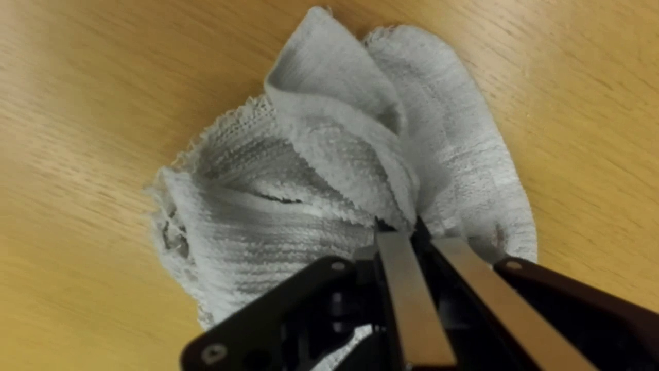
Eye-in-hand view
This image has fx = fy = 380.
(1) What is the depth value of the crumpled kitchen towel @ (329, 170)? Roughly is fine. Reply in plain English.
Solution: Roughly 159 millimeters.
(2) please estimate depth for the spot at (256, 71)
Roughly is fine. Reply in plain English.
Solution: Close to 176 millimeters.
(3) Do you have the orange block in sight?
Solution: no
(4) From the camera, how far is the spot at (633, 334)? Roughly is fine. Reply in plain English.
Solution: Looks like 94 millimeters.
